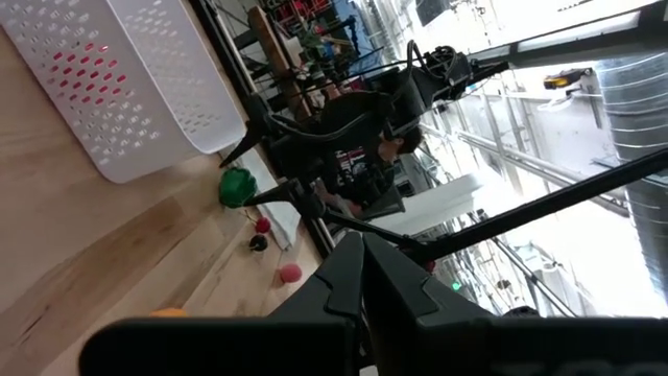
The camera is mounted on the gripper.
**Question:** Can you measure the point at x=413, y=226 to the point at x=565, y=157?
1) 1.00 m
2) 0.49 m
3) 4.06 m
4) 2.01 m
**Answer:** 4

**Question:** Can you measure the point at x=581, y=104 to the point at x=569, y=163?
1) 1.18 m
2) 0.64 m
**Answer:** 2

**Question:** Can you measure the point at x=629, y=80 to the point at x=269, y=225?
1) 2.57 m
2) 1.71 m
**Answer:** 1

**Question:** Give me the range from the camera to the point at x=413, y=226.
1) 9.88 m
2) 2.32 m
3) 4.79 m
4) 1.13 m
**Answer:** 3

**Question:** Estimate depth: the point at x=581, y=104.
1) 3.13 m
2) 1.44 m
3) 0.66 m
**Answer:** 1

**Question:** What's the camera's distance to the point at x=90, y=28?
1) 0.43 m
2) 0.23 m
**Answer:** 2

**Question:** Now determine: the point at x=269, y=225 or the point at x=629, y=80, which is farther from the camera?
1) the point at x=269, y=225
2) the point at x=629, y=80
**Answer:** 2

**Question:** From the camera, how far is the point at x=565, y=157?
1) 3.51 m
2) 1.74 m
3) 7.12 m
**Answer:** 1

